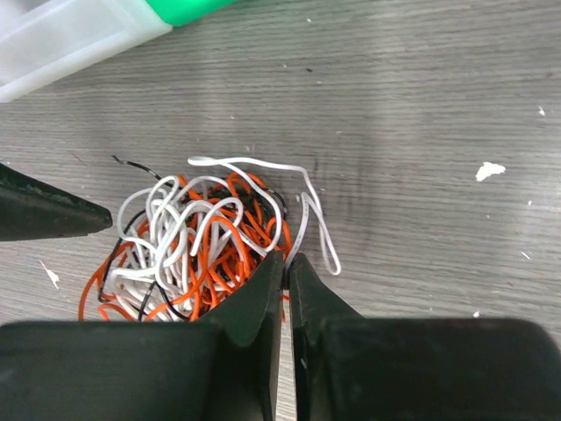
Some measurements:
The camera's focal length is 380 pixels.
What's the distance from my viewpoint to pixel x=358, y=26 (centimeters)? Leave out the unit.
15.5
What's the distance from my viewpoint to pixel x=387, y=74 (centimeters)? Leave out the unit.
15.4
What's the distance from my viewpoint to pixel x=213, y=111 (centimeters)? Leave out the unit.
19.0
